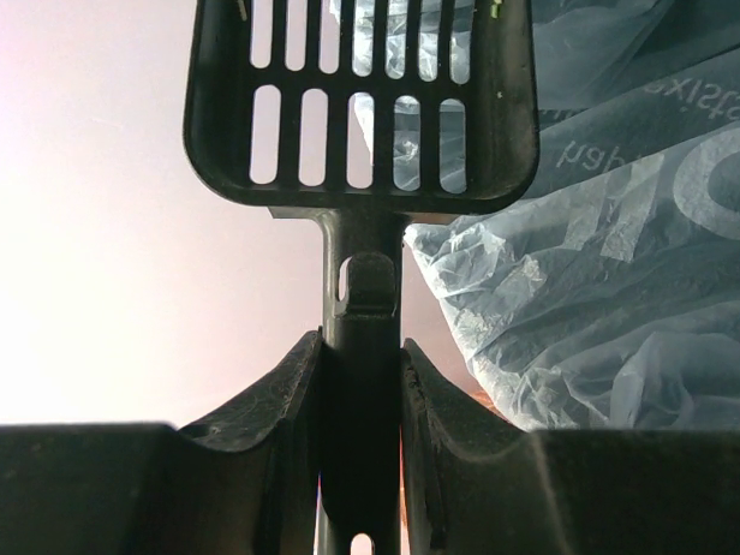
Input: distance from camera to the point at (705, 189)? [mm] Reply in plain English.
Output: The point at (705, 189) lies at roughly 157 mm from the camera.
Input: How far is the point at (302, 413) to the point at (39, 49)? [mm] Reply in plain English.
Output: As the crow flies, the point at (302, 413) to the point at (39, 49) is 569 mm.
Input: How far is the point at (508, 168) from me, looking through this camera? [mm] Reply in plain English.
Output: Looking through the camera, the point at (508, 168) is about 146 mm away.
Input: Depth estimate for the point at (39, 49), please. [mm] Reply in plain English.
Output: In camera coordinates, the point at (39, 49) has a depth of 478 mm.
Input: The point at (371, 197) vs the point at (151, 260), which is nearer the lens? Reply in plain English.
Output: Between the point at (371, 197) and the point at (151, 260), the lens is nearest to the point at (371, 197).
Input: How far is the point at (9, 189) from where the picture was taken? [mm] Reply in plain English.
Output: The camera depth at the point at (9, 189) is 531 mm.
Input: The point at (302, 413) — depth? [mm] Reply in plain English.
Output: The z-distance from the camera to the point at (302, 413) is 92 mm.
